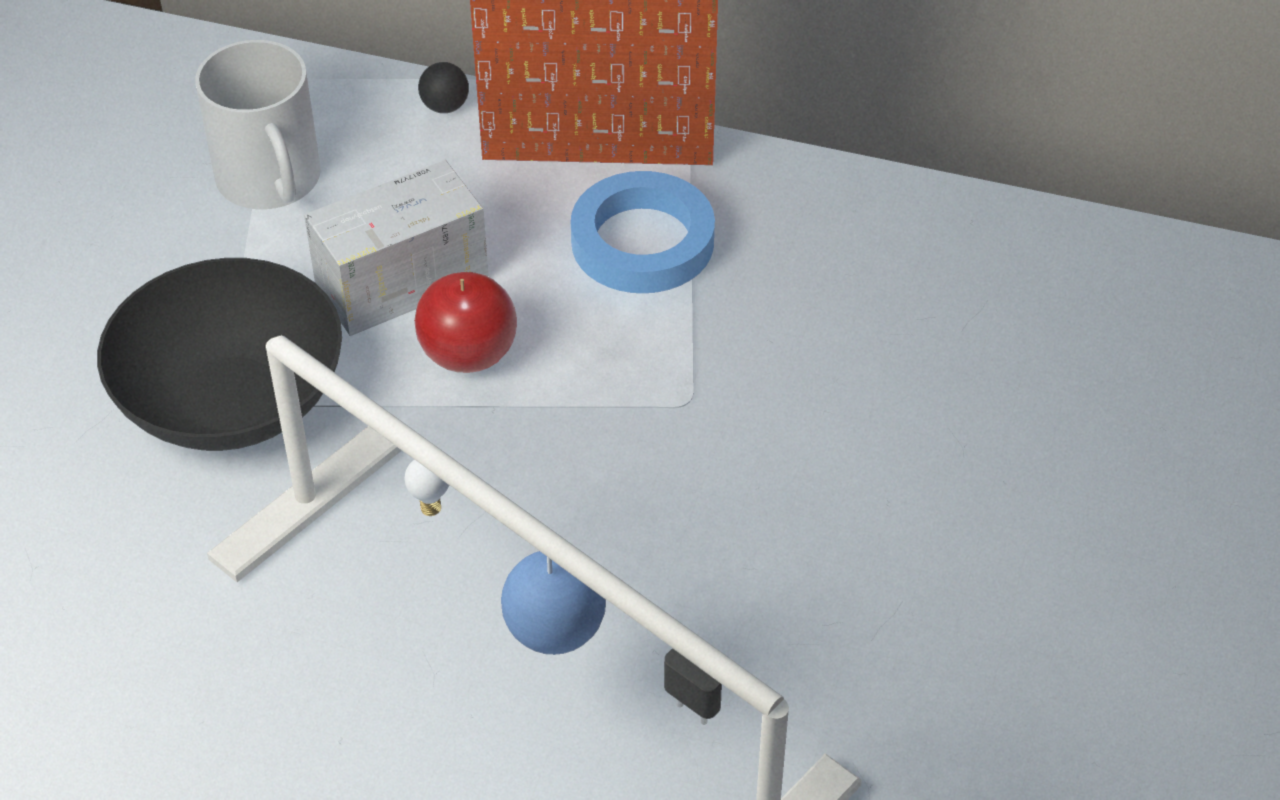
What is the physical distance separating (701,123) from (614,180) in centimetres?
8.5

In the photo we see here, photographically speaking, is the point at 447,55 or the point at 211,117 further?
the point at 447,55

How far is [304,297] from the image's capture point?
65.63 inches

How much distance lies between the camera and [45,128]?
1859mm

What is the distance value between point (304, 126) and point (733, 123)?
590mm

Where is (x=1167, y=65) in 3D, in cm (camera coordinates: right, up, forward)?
(47.9, 30.4, 201.1)

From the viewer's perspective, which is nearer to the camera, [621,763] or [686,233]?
[621,763]

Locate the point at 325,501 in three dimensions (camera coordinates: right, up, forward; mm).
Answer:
(-225, -72, 1582)

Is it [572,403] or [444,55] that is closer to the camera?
[572,403]

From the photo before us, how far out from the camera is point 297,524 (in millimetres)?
1569

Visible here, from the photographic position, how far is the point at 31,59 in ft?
6.290

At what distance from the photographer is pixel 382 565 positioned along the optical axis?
1558mm

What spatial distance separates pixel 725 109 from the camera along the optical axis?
87.09 inches

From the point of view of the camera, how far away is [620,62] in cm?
174.4

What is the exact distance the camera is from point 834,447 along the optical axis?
1.628 m

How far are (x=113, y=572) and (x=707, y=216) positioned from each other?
537 millimetres

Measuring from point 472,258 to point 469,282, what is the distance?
0.075 metres

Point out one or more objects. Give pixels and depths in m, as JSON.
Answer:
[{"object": "box", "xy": [395, 244], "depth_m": 1.657}]
